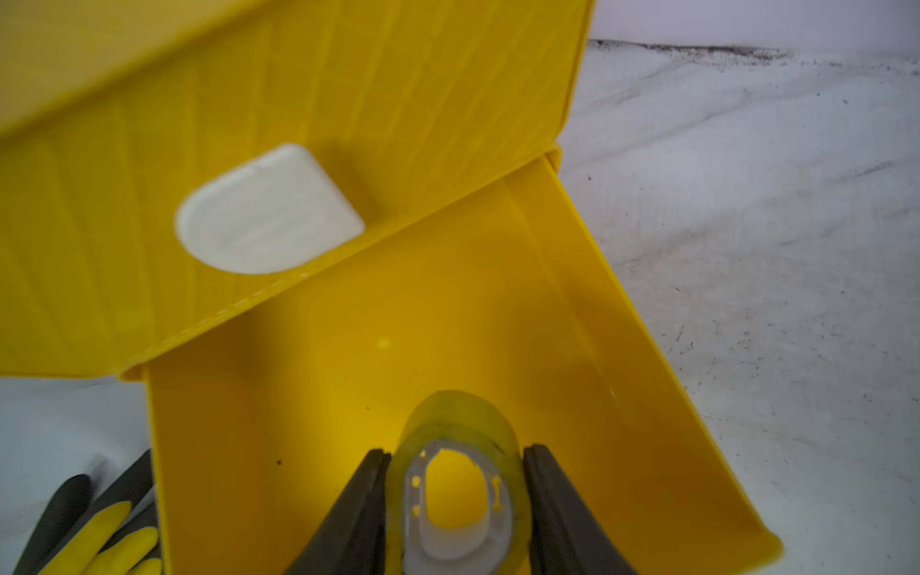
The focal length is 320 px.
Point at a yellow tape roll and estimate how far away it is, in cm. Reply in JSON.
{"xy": [455, 422], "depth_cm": 7.8}
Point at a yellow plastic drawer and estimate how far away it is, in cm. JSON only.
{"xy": [483, 304], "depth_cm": 17.7}
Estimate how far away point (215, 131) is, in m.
0.064
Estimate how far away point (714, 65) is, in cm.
29.9
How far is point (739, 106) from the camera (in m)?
0.283
